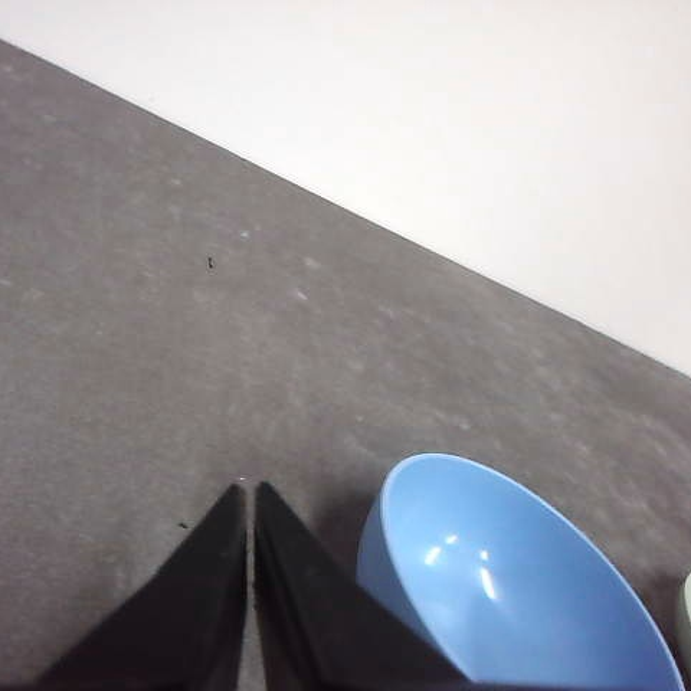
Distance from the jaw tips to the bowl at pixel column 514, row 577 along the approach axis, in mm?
146 mm

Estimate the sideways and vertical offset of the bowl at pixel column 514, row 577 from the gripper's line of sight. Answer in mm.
right: 122 mm and down: 139 mm

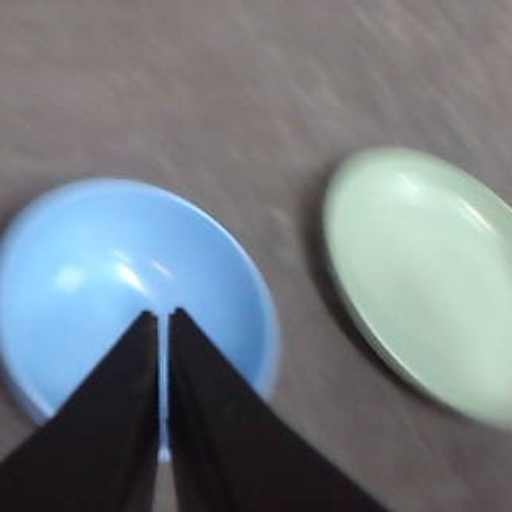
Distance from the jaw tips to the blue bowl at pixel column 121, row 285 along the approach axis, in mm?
228 mm

